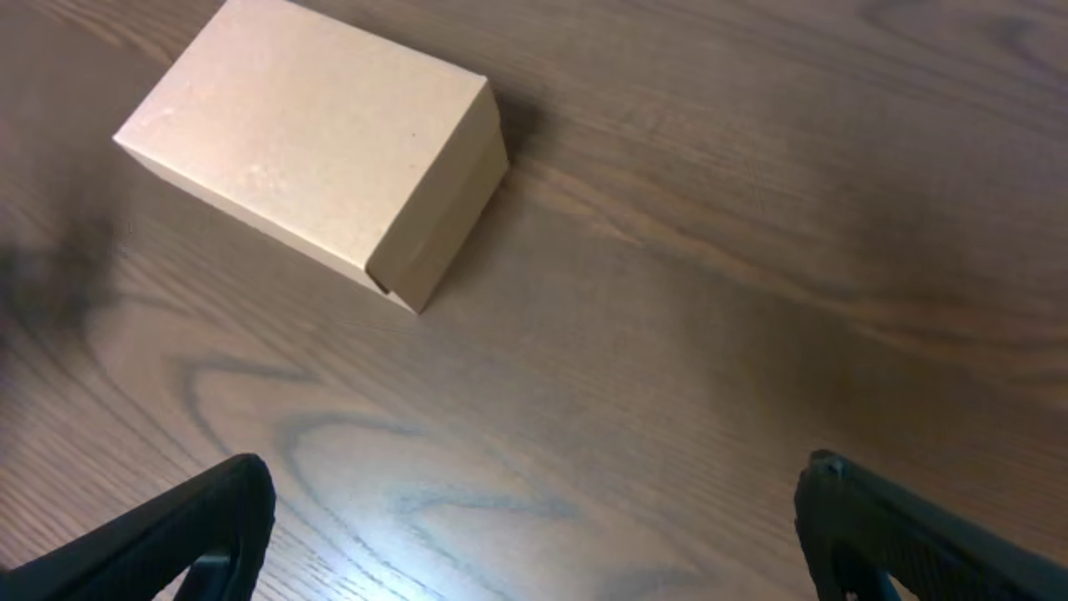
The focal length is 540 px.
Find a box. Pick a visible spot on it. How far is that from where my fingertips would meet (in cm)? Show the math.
Where the fingertips would meet: at (527, 497), depth ≈ 9.5 cm
Box: at (317, 127), depth ≈ 31.5 cm
Forward = object depth − fingertip depth = 31.5 − 9.5 = 22.0 cm
Right of the fingertips ≈ -12.3 cm
Down from the fingertips ≈ -13.4 cm
Distance = √(forward² + right² + down²) = √(22.0² + (-12.3)² + (-13.4)²) = 28.5 cm
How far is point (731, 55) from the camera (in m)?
0.420
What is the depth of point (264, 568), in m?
0.342
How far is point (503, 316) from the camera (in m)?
0.375
